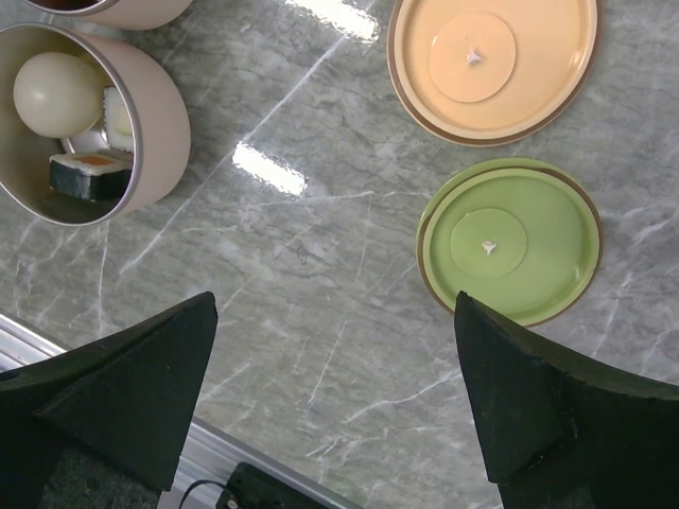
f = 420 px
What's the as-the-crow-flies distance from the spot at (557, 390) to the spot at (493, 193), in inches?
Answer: 7.8 inches
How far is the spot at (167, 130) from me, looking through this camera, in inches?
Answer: 10.2 inches
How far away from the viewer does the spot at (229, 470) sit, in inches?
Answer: 15.6 inches
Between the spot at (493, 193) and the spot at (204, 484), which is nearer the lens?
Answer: the spot at (493, 193)
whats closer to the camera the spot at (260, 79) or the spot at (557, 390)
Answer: the spot at (557, 390)
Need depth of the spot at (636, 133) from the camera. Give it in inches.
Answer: 9.4 inches
